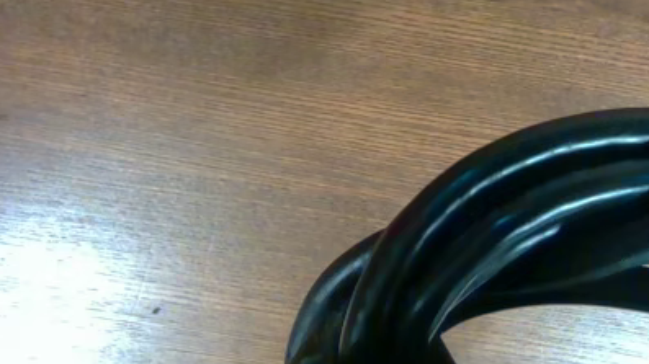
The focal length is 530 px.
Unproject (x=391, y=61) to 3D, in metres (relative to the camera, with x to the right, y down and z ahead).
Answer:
(0.031, -0.056, 0.241)

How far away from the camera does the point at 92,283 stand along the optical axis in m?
0.296

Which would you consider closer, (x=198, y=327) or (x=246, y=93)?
(x=246, y=93)

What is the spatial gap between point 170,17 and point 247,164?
0.256 feet

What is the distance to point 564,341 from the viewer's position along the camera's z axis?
0.836 ft

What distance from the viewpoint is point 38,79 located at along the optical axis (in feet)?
0.904

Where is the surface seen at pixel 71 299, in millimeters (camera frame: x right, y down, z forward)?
(-132, 62, 301)

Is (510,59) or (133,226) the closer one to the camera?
(510,59)

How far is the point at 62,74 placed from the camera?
27.3 centimetres

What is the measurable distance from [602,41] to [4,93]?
11.38 inches

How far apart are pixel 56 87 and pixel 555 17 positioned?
0.790ft

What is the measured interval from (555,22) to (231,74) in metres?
0.151

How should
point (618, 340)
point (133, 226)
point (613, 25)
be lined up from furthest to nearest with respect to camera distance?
point (133, 226) → point (618, 340) → point (613, 25)

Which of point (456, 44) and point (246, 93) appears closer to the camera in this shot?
point (456, 44)

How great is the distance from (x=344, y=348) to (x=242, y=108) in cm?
19.3

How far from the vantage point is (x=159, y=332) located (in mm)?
296

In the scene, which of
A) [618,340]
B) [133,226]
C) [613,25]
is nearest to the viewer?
[613,25]

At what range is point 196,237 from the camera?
279 millimetres

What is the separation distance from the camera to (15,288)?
30.6 centimetres

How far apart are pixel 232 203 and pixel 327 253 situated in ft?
0.175

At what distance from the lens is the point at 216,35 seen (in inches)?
9.99

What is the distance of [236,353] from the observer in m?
0.290

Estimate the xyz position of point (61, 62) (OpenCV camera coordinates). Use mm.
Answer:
(-127, -59, 272)
